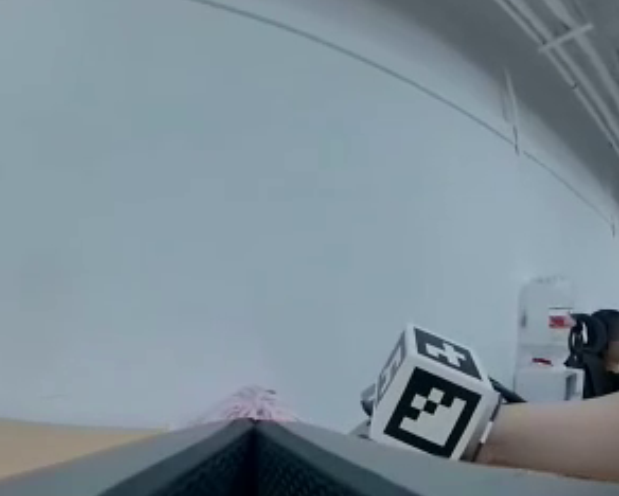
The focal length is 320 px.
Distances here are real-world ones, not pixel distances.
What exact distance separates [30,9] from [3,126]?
459 mm

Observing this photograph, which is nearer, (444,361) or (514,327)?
(444,361)

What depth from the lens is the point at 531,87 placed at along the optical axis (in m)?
2.33

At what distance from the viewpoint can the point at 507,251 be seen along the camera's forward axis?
5.454 feet

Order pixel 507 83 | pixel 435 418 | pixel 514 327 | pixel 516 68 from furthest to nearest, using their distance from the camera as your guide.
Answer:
pixel 516 68 → pixel 507 83 → pixel 514 327 → pixel 435 418

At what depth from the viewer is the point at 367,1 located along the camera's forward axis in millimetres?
1444

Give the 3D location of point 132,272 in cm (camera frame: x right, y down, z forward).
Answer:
(-46.3, 6.2, 75.8)

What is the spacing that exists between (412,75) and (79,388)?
183.3cm

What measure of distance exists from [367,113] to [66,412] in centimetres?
144.8

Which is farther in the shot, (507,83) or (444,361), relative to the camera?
(507,83)

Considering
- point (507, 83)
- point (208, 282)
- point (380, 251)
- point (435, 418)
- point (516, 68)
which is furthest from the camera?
point (516, 68)

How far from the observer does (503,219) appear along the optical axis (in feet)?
5.52

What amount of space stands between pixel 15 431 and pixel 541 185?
290.1 centimetres

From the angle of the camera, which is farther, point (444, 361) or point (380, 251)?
point (380, 251)

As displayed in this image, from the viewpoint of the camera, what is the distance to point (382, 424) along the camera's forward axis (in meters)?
0.20

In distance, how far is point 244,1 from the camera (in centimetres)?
107.3

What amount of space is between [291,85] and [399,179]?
22.02 inches

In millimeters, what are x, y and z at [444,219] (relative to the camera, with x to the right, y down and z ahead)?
(599, -128, 1403)

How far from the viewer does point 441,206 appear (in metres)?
1.41

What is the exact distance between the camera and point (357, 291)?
1.11 m

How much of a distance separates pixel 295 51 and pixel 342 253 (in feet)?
2.61

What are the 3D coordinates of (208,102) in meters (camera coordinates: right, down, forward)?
(-0.309, -0.468, 0.938)

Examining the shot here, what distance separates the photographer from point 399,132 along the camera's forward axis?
134.8 centimetres
